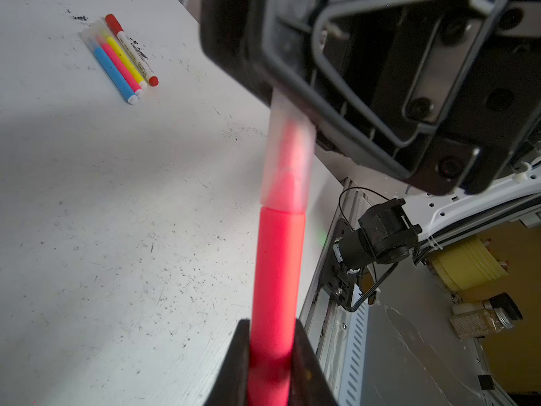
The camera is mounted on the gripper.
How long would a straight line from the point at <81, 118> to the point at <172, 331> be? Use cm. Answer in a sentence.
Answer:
The point at <172, 331> lies at a distance from the point at <81, 118> of about 26.7cm.
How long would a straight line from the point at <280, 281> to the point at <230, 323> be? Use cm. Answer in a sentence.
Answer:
The point at <230, 323> lies at a distance from the point at <280, 281> of about 23.8cm.
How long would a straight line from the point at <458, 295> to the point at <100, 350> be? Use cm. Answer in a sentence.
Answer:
The point at <100, 350> lies at a distance from the point at <458, 295> of about 87.6cm.
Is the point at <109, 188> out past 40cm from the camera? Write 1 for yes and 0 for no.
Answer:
0
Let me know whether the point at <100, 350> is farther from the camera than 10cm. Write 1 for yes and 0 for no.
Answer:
1
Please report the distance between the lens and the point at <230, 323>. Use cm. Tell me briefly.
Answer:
The depth at the point at <230, 323> is 27.3cm.
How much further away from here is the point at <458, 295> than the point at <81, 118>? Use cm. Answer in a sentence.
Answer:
From the viewpoint, the point at <458, 295> is farther than the point at <81, 118> by approximately 41.1cm.
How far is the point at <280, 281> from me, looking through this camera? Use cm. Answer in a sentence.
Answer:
In this image, the depth of the point at <280, 281> is roughly 7.0cm.
